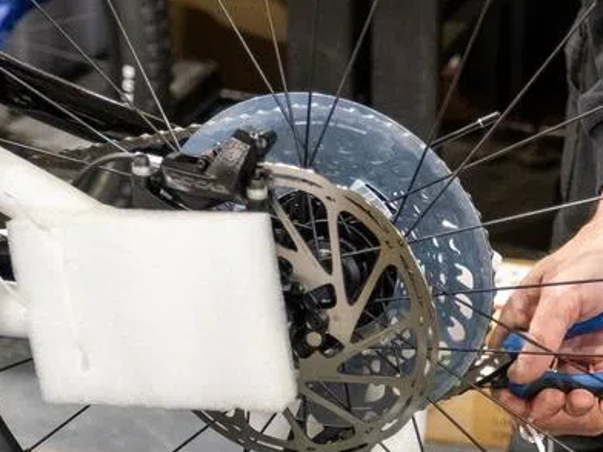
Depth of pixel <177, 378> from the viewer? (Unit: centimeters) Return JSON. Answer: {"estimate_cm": 140.2}
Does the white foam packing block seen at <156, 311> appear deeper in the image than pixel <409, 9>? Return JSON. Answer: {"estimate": false}
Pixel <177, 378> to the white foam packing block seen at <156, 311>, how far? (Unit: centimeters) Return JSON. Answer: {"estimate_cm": 4.5}
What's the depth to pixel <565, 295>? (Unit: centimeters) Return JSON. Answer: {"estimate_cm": 156.2}
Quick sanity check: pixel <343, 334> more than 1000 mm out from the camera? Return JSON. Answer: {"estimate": true}
